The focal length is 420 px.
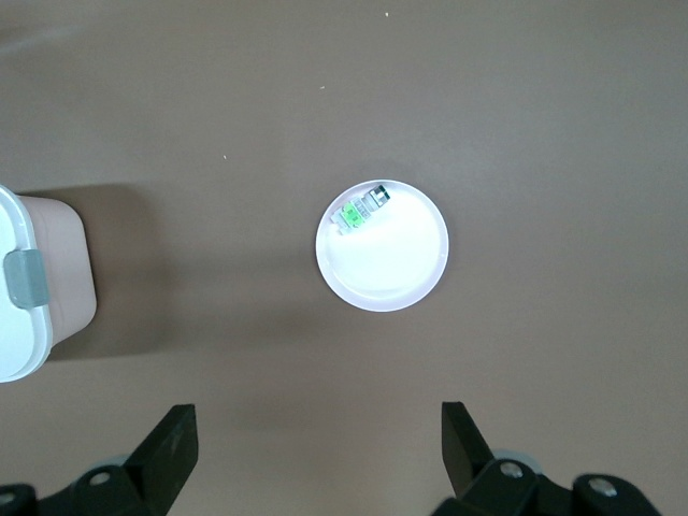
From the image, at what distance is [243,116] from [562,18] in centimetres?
44.8

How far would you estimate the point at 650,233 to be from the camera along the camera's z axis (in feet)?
1.90

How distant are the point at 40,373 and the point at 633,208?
0.92m

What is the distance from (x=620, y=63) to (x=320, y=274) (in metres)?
0.50

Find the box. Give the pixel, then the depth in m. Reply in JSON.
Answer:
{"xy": [20, 321], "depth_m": 0.465}

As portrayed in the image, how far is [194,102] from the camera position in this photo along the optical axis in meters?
0.58

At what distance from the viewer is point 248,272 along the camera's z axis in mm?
608

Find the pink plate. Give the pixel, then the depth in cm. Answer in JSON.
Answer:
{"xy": [398, 270], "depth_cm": 59.6}

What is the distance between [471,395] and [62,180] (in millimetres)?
679

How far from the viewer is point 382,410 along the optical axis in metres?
0.63

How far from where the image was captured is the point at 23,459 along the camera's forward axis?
663 millimetres

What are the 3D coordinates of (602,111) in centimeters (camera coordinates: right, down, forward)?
(34.8, -20.2, 56.0)

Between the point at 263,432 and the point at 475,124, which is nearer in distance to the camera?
the point at 475,124

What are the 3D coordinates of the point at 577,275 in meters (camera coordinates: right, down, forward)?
(0.331, 0.023, 0.591)

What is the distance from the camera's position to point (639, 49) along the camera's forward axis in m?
0.55

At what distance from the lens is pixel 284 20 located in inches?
22.04

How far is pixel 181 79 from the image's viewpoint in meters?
0.57

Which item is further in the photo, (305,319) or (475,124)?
(305,319)
